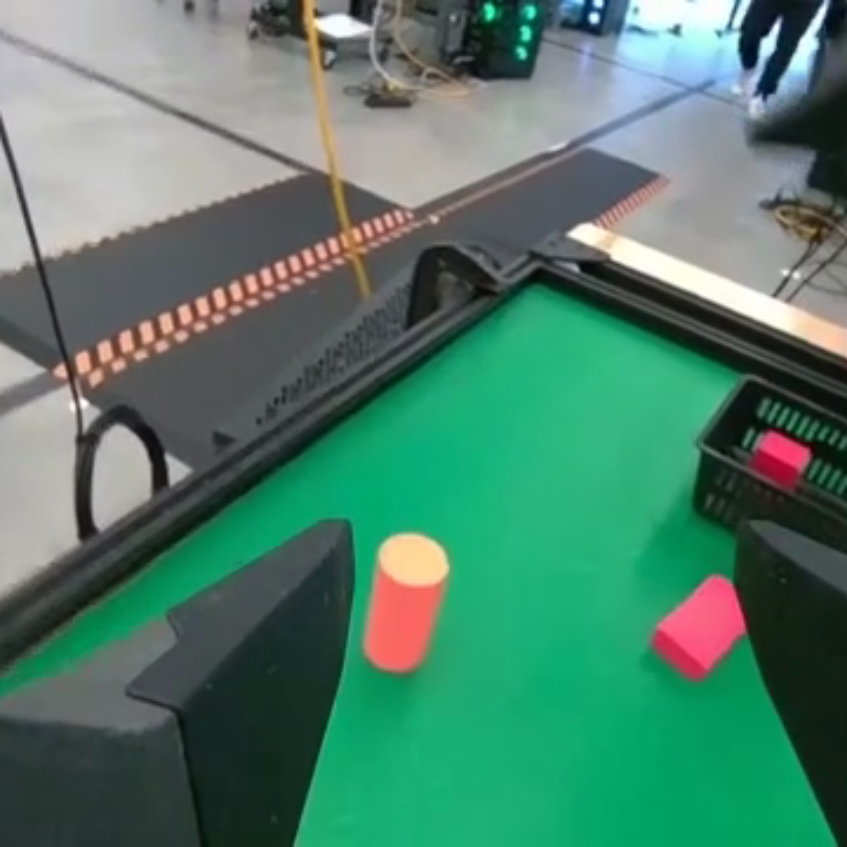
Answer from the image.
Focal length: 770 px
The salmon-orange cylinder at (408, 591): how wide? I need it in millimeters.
30
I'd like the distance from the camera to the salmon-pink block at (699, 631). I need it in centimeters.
39
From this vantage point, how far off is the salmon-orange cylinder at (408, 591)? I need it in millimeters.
318
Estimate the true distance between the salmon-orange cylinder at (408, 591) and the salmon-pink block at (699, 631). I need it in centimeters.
16
